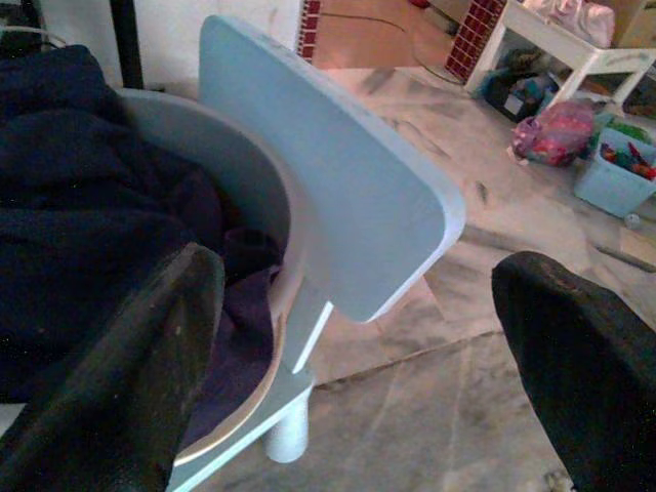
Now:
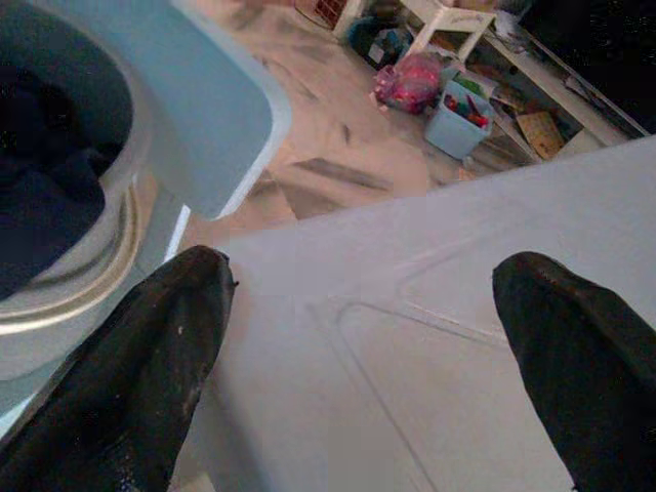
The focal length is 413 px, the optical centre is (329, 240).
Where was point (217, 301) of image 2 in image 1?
on the gripper
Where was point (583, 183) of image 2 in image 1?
out of view
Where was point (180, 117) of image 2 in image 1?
[333, 214]
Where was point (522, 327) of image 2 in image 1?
on the gripper
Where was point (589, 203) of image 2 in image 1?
out of view
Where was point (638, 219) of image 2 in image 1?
out of view
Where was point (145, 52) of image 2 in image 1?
[299, 148]
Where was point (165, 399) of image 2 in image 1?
on the gripper
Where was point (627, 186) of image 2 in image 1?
out of view
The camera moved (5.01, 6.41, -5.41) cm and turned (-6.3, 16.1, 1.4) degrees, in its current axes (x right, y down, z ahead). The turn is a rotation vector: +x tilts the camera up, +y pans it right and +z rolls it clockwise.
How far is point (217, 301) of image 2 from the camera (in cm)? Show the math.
In image 1: it moves with the camera, so can't triangulate
Estimated depth ≈ 9.1 cm
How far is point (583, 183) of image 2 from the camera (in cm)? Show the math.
In image 1: out of view, so can't triangulate
Estimated depth ≈ 27.4 cm
